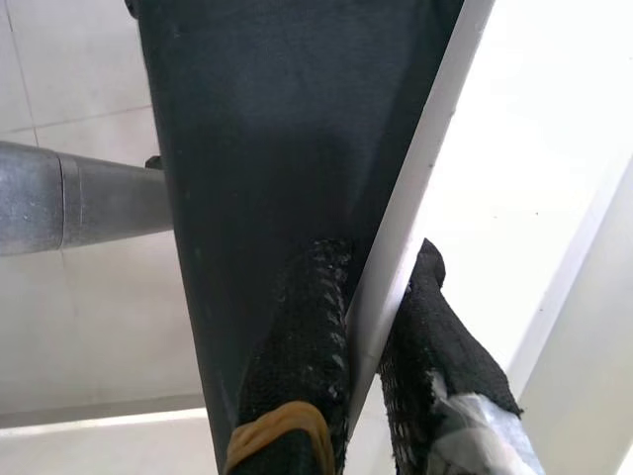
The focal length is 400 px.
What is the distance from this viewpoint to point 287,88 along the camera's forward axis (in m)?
0.103

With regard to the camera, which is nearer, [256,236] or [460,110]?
[460,110]

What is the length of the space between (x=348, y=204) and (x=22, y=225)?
24.5 cm

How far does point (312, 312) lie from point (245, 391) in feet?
0.050

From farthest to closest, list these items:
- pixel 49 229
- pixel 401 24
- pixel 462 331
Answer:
pixel 49 229, pixel 401 24, pixel 462 331

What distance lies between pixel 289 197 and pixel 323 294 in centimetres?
4.5

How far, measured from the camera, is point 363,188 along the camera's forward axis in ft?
0.337

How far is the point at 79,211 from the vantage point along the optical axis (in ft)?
0.930

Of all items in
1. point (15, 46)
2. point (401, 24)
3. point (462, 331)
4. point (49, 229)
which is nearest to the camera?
point (462, 331)

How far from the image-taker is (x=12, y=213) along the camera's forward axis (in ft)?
0.803

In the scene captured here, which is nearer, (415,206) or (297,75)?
(415,206)

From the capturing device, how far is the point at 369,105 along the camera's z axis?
3.97 inches

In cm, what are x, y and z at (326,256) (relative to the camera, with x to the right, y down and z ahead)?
(0.2, 0.4, 8.3)

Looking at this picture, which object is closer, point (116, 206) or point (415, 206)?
point (415, 206)

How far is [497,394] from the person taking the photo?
0.057m

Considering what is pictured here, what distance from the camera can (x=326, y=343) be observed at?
0.195 ft

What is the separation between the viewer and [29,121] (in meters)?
0.814

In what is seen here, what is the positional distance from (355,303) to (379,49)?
0.208 ft

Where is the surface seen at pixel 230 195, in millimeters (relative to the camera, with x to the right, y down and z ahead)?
(-24, -11, 108)

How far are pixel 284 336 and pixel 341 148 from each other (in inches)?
2.24

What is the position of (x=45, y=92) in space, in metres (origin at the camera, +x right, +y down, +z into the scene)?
(-0.551, -0.288, 0.804)

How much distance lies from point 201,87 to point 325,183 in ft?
0.138

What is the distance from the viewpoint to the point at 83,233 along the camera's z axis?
0.294m
